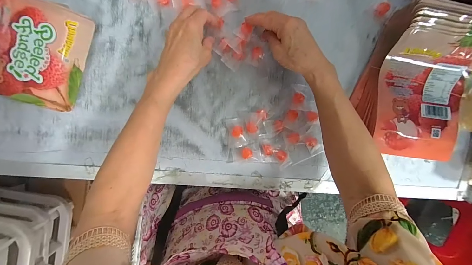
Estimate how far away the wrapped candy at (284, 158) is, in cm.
38.7
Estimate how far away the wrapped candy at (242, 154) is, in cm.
38.3
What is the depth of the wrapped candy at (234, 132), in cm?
38.1
